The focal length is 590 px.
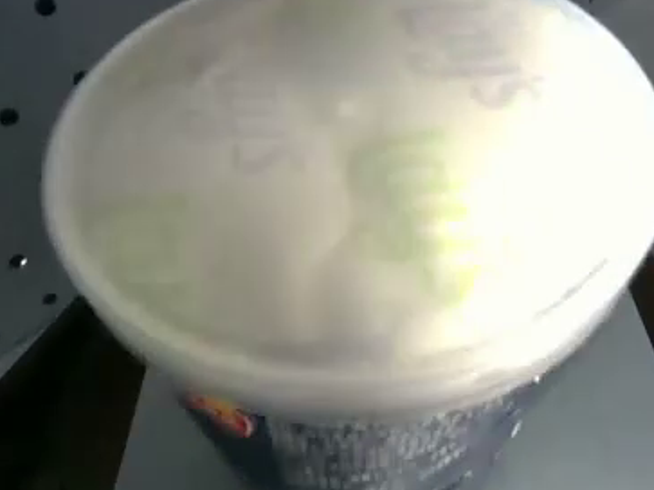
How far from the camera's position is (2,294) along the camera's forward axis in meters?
0.229

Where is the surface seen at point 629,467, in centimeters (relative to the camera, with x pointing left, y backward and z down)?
(-12.4, -23.0, 9.1)

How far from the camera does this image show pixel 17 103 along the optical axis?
19.7cm

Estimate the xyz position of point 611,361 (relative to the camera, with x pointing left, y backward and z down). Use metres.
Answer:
(-0.131, -0.262, 0.053)

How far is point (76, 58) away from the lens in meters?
0.203

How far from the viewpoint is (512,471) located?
234 millimetres

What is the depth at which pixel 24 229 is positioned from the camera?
0.728 feet

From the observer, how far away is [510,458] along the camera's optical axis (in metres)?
0.238

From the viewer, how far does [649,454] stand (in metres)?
0.233

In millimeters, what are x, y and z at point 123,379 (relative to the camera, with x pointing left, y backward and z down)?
(35, -104, 24)

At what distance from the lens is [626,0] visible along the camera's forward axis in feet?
1.499

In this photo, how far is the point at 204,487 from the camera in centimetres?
24.4
